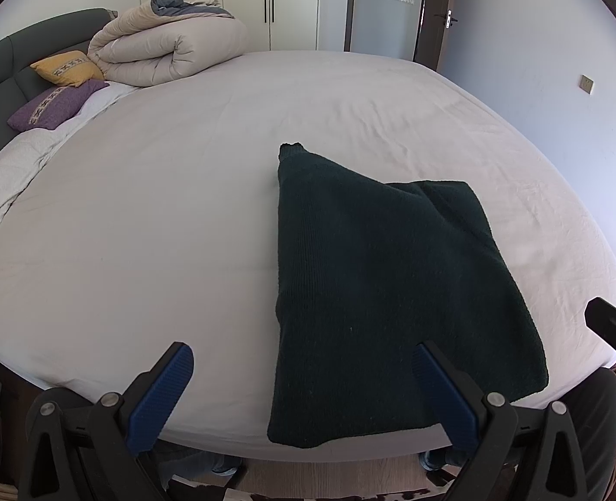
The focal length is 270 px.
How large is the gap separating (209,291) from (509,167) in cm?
57.0

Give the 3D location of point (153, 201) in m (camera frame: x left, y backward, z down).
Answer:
(0.215, -0.321, -0.071)

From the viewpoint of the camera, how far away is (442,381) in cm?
8.1

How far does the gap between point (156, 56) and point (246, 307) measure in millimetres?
1369

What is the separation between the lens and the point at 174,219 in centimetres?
29.6

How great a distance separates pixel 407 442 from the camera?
155 millimetres

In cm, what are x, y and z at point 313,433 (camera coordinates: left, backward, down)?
(-0.4, -13.8, 11.4)

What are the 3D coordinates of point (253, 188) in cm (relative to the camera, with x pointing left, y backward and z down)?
(7.1, -33.4, -8.0)

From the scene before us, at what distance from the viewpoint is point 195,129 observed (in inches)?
18.56

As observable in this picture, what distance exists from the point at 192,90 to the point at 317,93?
439mm

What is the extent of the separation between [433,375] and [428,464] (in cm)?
87.1

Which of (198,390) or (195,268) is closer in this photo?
(198,390)

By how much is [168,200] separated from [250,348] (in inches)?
9.44

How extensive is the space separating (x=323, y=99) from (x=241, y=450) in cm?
66.5

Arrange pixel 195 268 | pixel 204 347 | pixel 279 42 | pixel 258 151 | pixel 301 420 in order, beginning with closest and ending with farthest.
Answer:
pixel 301 420 < pixel 204 347 < pixel 195 268 < pixel 258 151 < pixel 279 42

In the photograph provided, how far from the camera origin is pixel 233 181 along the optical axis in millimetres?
345

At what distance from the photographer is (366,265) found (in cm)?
22.5

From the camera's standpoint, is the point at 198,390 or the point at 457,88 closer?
the point at 198,390

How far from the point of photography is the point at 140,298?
0.224 meters

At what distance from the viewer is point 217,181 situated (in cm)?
34.5

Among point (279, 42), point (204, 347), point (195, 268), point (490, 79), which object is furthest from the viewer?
point (279, 42)

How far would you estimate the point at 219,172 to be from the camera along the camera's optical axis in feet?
1.185

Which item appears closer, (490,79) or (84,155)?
(84,155)
